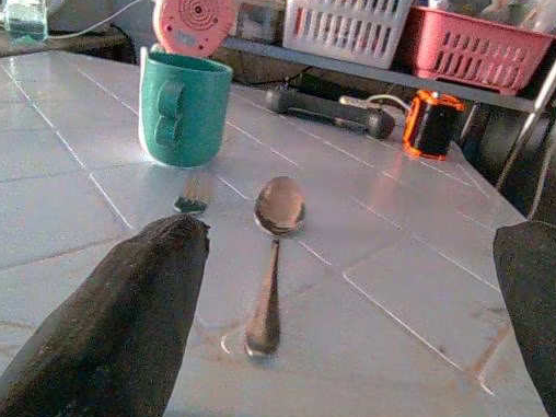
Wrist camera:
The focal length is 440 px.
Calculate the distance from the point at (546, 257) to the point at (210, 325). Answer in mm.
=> roughly 190 mm
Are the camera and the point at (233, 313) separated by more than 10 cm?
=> yes
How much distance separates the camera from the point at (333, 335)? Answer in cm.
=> roughly 25.1 cm
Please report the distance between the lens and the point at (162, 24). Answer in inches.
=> roughly 30.6 in
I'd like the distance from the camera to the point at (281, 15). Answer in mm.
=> roughly 851 mm
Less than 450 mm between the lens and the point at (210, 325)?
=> yes
